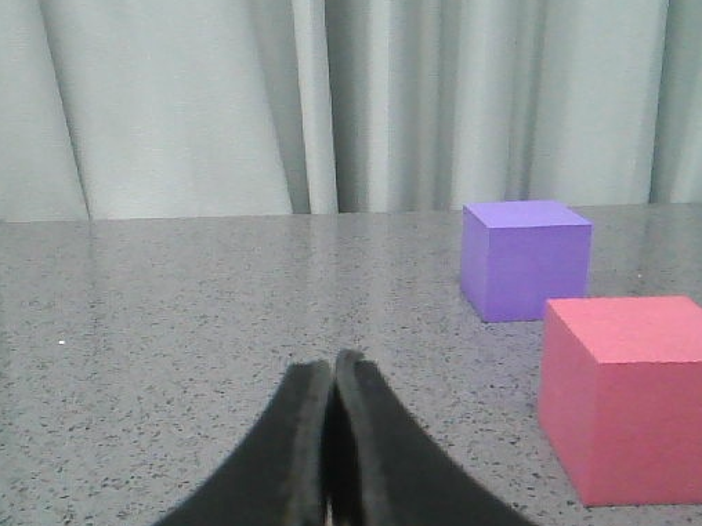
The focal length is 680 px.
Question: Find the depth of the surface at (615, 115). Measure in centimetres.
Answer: 65.4

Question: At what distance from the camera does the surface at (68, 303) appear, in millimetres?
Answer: 455

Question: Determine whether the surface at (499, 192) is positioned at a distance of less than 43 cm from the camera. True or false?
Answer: false

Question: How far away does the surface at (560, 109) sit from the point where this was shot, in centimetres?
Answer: 66.8

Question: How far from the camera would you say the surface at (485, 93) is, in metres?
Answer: 0.642

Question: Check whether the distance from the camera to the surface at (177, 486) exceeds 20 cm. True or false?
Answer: true

